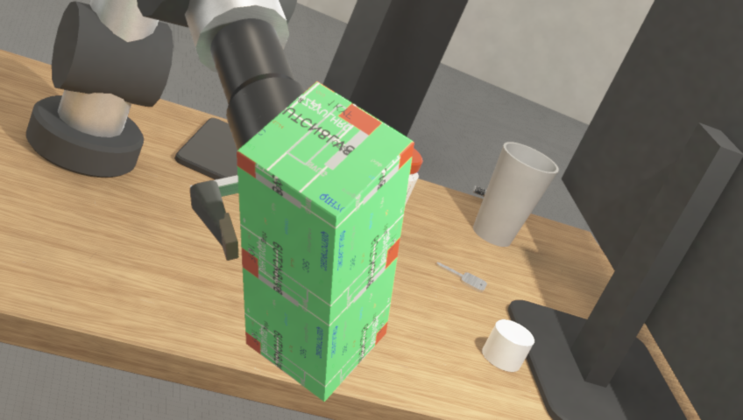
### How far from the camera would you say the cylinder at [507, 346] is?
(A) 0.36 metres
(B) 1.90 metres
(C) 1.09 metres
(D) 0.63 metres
C

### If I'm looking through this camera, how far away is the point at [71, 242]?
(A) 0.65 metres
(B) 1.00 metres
B

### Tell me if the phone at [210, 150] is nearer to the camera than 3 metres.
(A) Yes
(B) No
A

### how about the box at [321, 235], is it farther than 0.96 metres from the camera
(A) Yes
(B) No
B

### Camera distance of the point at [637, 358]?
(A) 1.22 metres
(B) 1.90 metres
A

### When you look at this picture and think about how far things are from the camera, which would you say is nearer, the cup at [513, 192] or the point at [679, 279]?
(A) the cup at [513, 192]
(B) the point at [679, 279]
B

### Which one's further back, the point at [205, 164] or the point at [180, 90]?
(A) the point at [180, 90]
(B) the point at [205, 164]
A

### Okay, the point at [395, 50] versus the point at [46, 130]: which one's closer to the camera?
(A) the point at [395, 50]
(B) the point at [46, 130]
B

